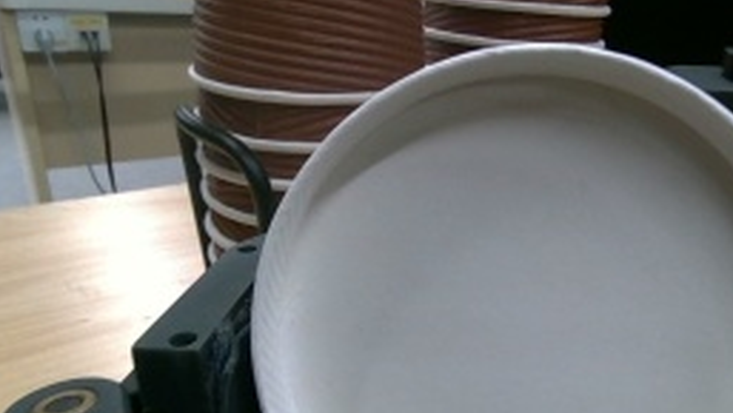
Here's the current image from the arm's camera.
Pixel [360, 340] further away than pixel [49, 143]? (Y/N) N
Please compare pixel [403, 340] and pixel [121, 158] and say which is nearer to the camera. pixel [403, 340]
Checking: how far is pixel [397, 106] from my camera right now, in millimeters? 82 mm
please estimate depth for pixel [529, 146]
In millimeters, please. 82 mm
